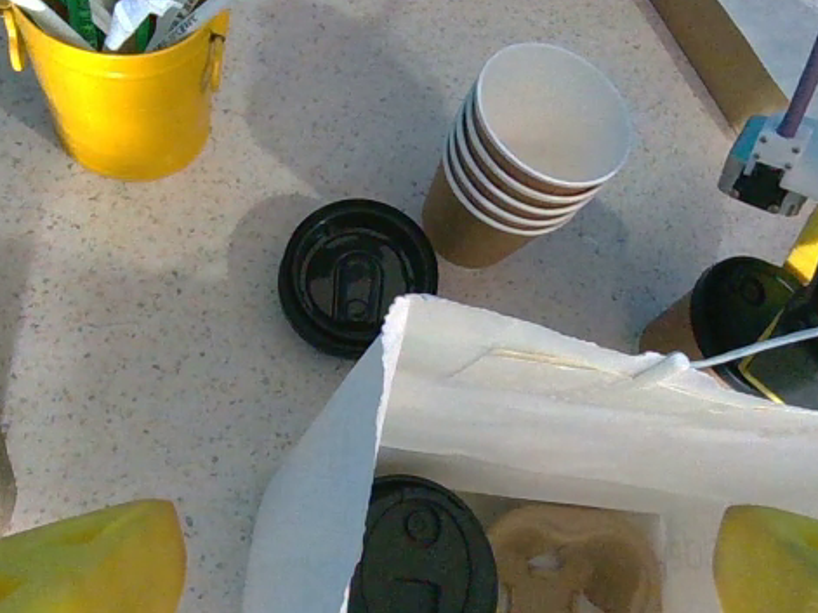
**Question:** How far across, left or right, is the black lid at pixel (358, 254) from the jaws? Use mm. A rough figure will do.
**Answer:** 55 millimeters left.

**Question:** How far does the TCP still need to travel forward to reach the level of the black lid at pixel (358, 254)? Use mm. A rough figure will do.
**Answer:** Approximately 306 millimeters.

